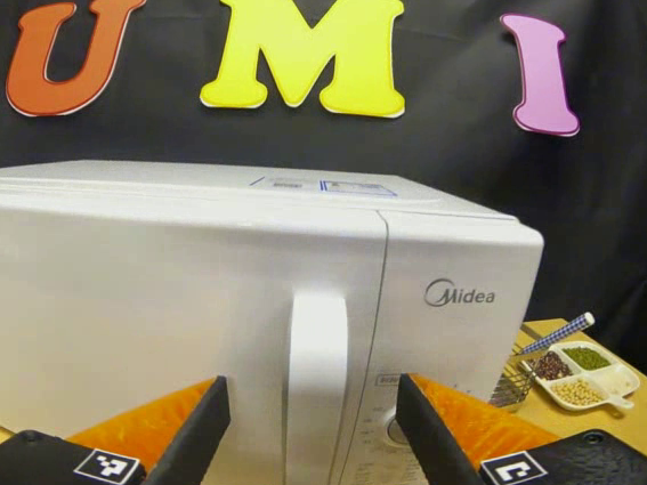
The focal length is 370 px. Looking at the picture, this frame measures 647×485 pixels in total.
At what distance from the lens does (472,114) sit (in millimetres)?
548

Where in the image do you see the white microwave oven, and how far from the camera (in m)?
(215,308), 0.135 m

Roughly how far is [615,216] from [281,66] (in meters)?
0.738

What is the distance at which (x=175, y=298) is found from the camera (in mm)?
133

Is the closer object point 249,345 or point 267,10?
point 249,345

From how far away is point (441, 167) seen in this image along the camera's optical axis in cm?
56.8

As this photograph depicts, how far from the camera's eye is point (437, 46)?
536 mm

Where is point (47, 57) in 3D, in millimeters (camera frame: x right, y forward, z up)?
(-528, 453, 385)

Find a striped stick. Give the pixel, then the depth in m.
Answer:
(557,333), 0.262 m

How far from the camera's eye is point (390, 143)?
1.865ft

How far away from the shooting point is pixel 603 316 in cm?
63.1

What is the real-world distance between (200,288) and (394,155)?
501 millimetres

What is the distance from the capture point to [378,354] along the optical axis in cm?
14.3

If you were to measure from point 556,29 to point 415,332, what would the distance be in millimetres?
773

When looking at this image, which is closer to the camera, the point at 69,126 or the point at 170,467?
the point at 170,467

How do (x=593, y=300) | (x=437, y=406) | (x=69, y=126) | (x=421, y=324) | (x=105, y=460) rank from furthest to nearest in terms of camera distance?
(x=593, y=300), (x=69, y=126), (x=421, y=324), (x=437, y=406), (x=105, y=460)

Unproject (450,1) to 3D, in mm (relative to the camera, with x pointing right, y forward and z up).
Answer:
(242, 517, 513)

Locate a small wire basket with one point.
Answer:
(511, 384)

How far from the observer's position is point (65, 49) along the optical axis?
1.517 ft

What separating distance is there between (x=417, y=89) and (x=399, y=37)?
0.386 feet
